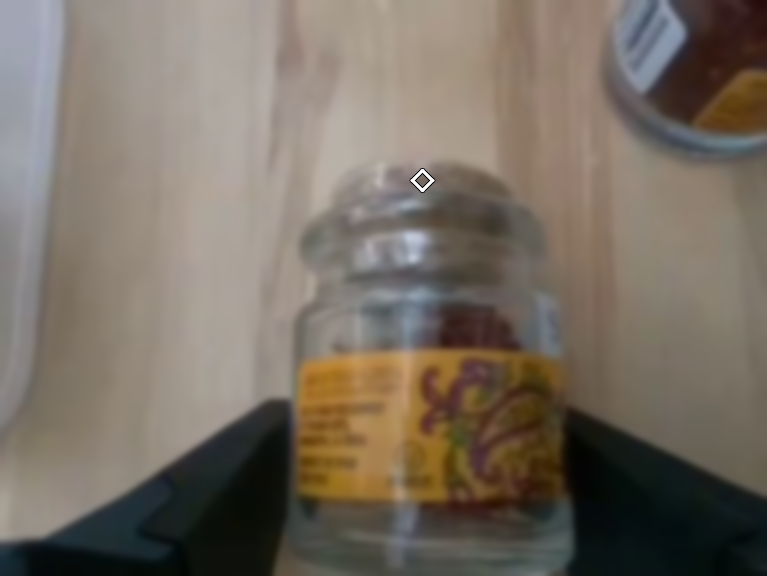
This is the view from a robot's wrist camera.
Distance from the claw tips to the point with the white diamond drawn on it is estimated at 4.7 centimeters.
